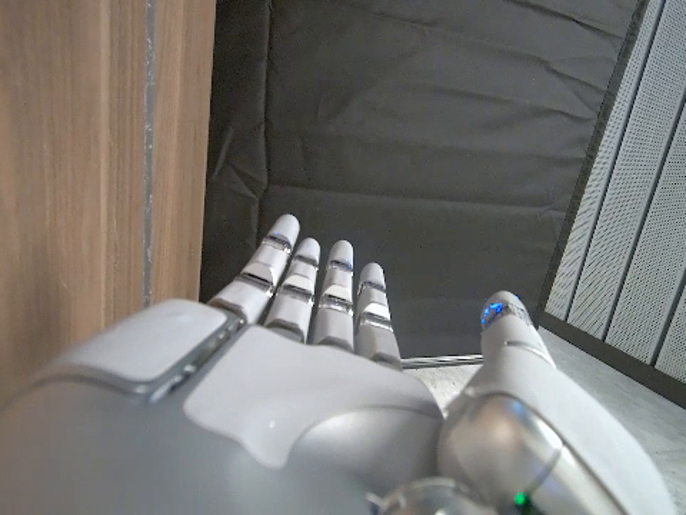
1. What's the front-to-back distance from the spot at pixel (438, 148) to the spot at pixel (649, 172), relative to the camera?
52.6 cm
2. Between the spot at pixel (663, 175) and the spot at pixel (269, 69), what's closest to the camera?
the spot at pixel (269, 69)
3. hey which is further back, the spot at pixel (26, 372) or the spot at pixel (543, 248)
the spot at pixel (543, 248)
4. What distance is the spot at pixel (27, 339) from the camera at?
19.2 cm
5. Quick check: how far is the spot at pixel (649, 172) from the spot at pixel (269, 69)?
147.4 cm
